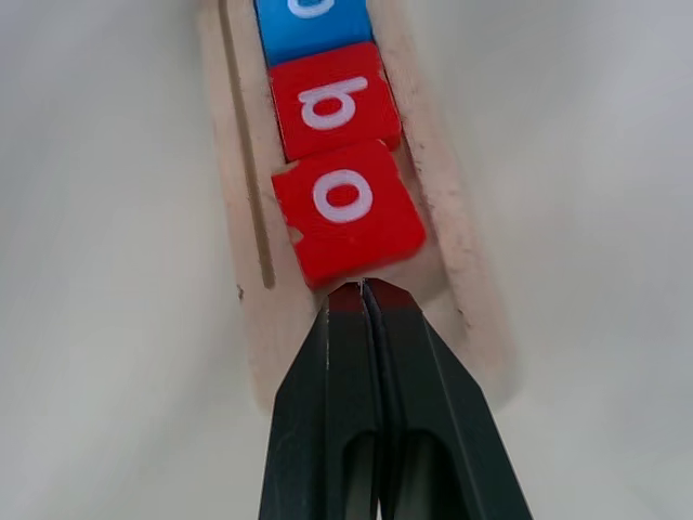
Prompt: how far away is the wooden tray at <233, 217> from the camera in this shot
(in centimeters) Round it. Tell me briefly. Don't guess: give "N/A" if it isn't shown.
Response: That's 12 cm.

Prompt: Tell me the distance from the viewpoint to pixel <255, 93>. (in centimeters) Round it. Tell me briefly.
Response: 12 cm or so.

